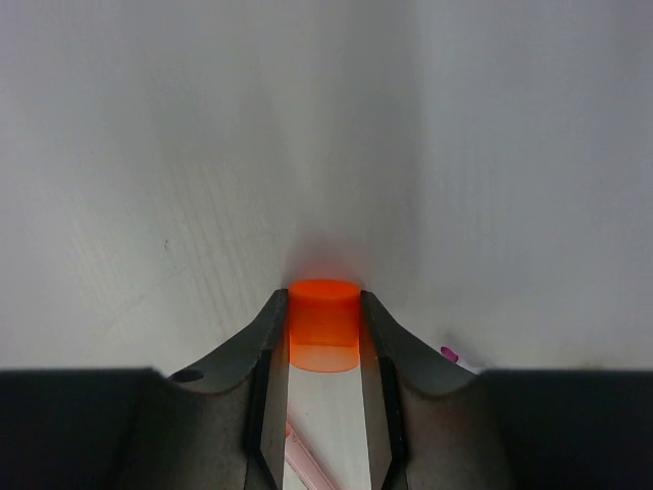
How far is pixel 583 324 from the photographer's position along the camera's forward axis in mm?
153

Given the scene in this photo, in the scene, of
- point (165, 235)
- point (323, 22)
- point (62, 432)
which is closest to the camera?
point (62, 432)

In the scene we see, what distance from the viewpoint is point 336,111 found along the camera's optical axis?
5.03 inches

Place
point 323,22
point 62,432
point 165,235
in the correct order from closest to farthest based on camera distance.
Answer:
1. point 62,432
2. point 323,22
3. point 165,235

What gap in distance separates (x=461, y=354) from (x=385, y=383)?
0.091 meters

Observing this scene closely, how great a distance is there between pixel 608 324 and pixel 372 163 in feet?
0.366

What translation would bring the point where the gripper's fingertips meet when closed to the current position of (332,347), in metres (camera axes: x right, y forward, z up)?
(0.002, -0.008, -0.015)

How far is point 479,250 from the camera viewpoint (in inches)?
5.65

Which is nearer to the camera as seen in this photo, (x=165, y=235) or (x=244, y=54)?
(x=244, y=54)

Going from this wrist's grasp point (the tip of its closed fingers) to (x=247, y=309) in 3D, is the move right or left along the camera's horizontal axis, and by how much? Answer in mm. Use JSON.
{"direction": "left", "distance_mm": 30}

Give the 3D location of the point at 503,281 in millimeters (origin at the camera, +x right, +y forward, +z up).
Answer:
(64, 147, -12)

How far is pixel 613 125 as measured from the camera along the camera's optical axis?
0.420ft

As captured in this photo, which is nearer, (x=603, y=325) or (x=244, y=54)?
(x=244, y=54)

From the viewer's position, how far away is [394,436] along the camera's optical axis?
0.226 ft

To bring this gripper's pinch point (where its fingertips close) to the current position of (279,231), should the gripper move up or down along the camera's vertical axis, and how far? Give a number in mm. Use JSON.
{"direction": "up", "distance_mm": 26}

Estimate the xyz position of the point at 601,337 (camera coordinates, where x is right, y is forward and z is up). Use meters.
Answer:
(0.106, 0.155, -0.035)

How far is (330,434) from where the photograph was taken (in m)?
0.173

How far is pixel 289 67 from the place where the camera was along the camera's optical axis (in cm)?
12.4

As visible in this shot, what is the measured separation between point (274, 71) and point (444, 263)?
0.087 meters

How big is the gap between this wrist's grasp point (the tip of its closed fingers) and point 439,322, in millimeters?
45

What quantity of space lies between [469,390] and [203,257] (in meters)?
0.122

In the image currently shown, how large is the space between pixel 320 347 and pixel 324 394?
0.035 metres

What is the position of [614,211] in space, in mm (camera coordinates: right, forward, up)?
(99, 138, 13)

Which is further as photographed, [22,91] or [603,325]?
[603,325]

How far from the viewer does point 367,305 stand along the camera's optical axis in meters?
0.126

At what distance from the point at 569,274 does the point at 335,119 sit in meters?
0.102

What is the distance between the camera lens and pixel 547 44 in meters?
0.120
